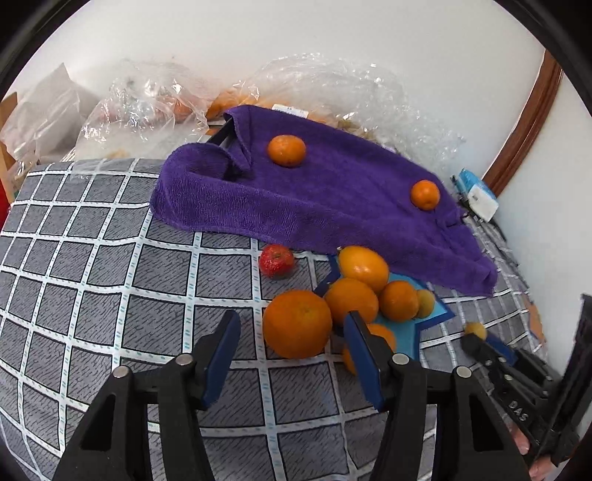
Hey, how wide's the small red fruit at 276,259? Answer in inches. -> around 0.9 in
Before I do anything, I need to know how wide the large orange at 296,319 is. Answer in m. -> around 0.038 m
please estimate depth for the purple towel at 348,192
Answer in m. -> around 0.238 m
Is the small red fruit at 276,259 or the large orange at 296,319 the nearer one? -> the large orange
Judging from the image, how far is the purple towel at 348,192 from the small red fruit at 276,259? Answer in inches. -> around 5.5 in
